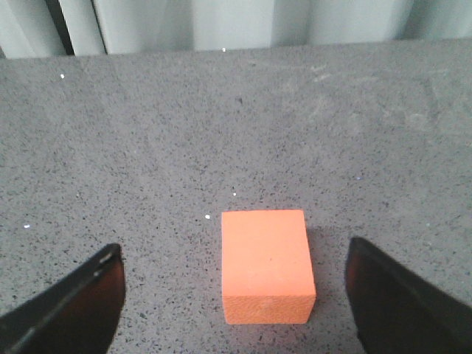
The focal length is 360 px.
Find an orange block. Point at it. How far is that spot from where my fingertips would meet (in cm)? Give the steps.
Where the fingertips would meet: pixel (240, 267), depth ~ 11.7 cm
Orange block: pixel (268, 282), depth ~ 23.6 cm
Forward = object depth - fingertip depth = 23.6 - 11.7 = 11.9 cm
Right of the fingertips ~ 1.8 cm
Down from the fingertips ~ 4.2 cm
Straight-line distance = sqrt(forward**2 + right**2 + down**2) = sqrt(11.9**2 + 1.8**2 + 4.2**2) = 12.7 cm
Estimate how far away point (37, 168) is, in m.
0.397
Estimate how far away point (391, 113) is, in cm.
43.5
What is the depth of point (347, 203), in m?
0.352
